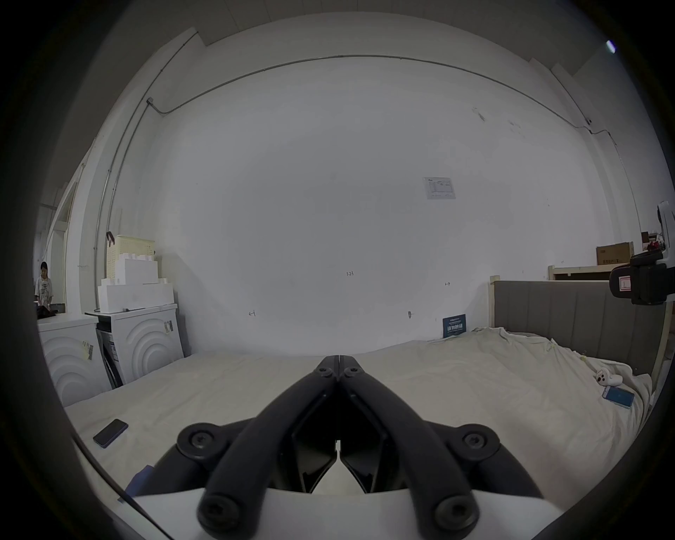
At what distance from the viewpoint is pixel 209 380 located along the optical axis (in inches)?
28.11

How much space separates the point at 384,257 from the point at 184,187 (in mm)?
1694

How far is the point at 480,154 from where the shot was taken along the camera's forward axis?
1.155 meters

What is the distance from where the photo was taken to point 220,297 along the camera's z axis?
1.204m

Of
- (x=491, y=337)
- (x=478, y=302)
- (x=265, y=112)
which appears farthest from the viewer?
(x=265, y=112)

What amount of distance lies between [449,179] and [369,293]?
978 millimetres

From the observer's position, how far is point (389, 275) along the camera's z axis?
3.807 ft

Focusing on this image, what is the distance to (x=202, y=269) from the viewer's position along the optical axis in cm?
122.1

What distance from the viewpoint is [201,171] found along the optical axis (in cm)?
125.9

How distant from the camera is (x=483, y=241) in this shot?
113.5 cm

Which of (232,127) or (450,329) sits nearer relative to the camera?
(450,329)

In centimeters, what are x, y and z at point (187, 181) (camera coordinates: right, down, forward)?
(-127.6, -75.9, 126.3)

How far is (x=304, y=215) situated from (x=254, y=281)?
528mm

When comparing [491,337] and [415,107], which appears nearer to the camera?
[491,337]

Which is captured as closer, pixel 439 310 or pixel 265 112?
pixel 439 310

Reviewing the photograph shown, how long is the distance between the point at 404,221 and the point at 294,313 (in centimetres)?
87.7

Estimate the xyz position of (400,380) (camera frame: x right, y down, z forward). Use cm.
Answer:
(24.7, 43.5, 69.0)

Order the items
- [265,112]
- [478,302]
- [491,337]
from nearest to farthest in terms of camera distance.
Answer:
[491,337]
[478,302]
[265,112]

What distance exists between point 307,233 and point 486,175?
142.5cm

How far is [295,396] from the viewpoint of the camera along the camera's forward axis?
0.069m

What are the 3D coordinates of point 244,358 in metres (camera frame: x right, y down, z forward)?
(-0.565, 0.529, 1.041)

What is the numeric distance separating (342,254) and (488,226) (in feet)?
3.489

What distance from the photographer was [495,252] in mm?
1128
